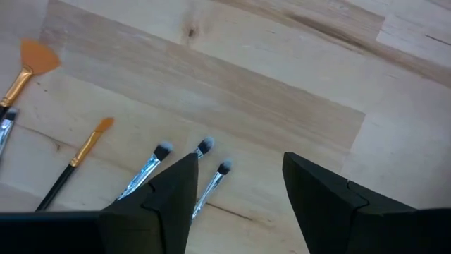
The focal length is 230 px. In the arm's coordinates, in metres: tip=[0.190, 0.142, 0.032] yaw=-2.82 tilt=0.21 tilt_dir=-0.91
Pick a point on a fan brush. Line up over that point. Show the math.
Fan brush: pixel (29, 67)
Spot straight below the gripper: (244, 142)
Offset right in the picture ≈ -0.144 m
Offset up in the picture ≈ 0.050 m
Picture right, in the arm's axes = (cos(yaw), sin(yaw)) = (cos(-2.82), sin(-2.82)) = (-0.949, -0.316)
Picture up, in the arm's axes = (-sin(yaw), cos(yaw)) = (0.316, -0.949)
Move = offset right × picture right + offset up × picture up = -0.144 × (-0.949, -0.316) + 0.050 × (0.316, -0.949) = (0.152, -0.002) m
Goal = tip + move = (0.190, 0.142) + (0.152, -0.002) = (0.342, 0.140) m
Length of the move = √(0.152² + (-0.002)²) = 0.152 m
Lined up before moving (within 0.02 m)? 0.152 ≥ 0.02, so no
